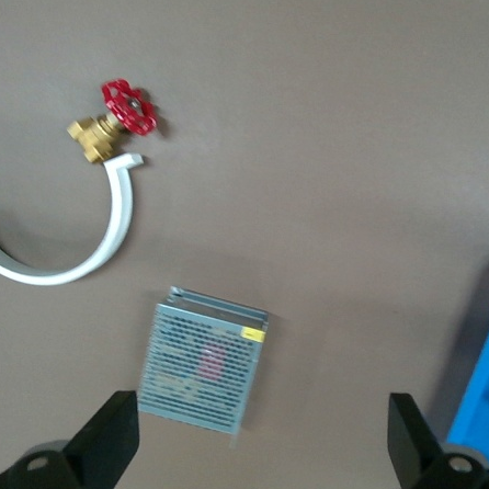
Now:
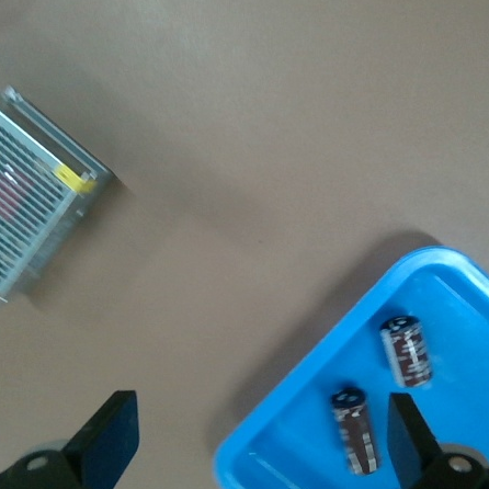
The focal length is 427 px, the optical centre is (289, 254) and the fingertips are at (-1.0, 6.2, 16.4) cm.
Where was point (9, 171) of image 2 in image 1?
[206, 347]
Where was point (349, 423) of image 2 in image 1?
out of view
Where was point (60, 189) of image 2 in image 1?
[250, 344]
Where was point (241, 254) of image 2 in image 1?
[385, 327]
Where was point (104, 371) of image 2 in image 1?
[319, 453]
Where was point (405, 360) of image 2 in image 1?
out of view
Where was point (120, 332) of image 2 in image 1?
[319, 421]
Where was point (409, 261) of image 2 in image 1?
out of view
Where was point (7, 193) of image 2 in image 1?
[210, 362]
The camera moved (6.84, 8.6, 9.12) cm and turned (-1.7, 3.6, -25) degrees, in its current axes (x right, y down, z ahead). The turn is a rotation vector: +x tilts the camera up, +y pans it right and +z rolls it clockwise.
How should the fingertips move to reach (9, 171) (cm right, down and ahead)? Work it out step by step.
Match in image 1: (206, 347)
Lens distortion: small
Without the rotation = (206, 347) rotated by (1.7, -3.6, 25) degrees = (150, 286)
Parallax in x = 150 - 9 = 141 px
Pixels from centre = 150 - 289 = -139 px
Depth = (focal length * move right - pixels from centre * move ahead) / parallax = (427 * 6.84 - (-139) * 9.12) / 141 = (2920.68 - (-1267.68)) / 141 = 4188.36 / 141 = 29.7 cm
Right of the camera ≈ -19.8 cm
Down from the camera ≈ -5.9 cm
Offset = (right, down, depth) - fingertips = (-19.8, -5.9, 29.7) - (-1.0, 6.2, 16.4) = (-18.8, -12.1, 13.3) cm
If I closed now, would that point be between the fingertips? no
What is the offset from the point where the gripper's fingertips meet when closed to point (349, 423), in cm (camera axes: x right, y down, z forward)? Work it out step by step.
Match in image 1: out of view, so can't triangulate
Depth by eye ≈ 32.2 cm
Right of the camera ≈ 4.5 cm
Down from the camera ≈ 12.9 cm
Offset = (right, down, depth) - fingertips = (4.5, 12.9, 32.2) - (-1.0, 6.2, 16.4) = (5.5, 6.7, 15.8) cm
If I closed now, would that point be between the fingertips? no
